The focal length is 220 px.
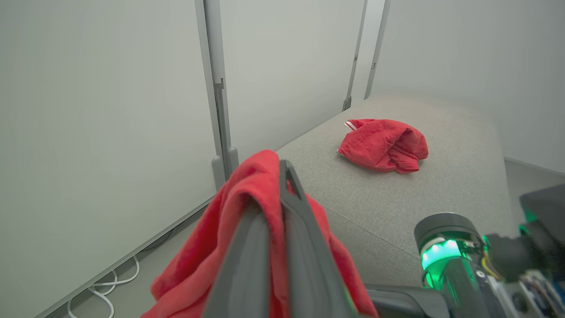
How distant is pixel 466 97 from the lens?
1.09 m

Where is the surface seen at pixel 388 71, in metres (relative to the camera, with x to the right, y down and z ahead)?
(0.649, -0.498, 1.306)

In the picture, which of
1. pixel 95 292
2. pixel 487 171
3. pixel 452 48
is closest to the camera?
pixel 487 171

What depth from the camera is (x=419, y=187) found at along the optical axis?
0.44 m

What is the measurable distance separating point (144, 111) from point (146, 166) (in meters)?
0.15

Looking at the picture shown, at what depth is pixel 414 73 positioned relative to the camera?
1.22 m

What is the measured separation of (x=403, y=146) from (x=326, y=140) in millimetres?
208

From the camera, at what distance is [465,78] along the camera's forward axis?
106.7 centimetres

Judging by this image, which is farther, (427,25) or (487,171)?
(427,25)

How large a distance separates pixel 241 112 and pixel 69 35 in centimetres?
49.1

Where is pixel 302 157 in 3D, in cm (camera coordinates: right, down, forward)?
(5.1, 1.2, 55.9)

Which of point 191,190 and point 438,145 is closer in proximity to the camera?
point 438,145

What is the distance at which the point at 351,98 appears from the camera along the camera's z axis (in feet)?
5.09

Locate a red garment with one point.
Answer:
[198, 260]

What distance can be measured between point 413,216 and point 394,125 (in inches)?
7.23

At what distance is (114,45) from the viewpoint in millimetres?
432

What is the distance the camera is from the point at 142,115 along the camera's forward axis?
0.53m

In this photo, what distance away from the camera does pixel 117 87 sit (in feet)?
1.52
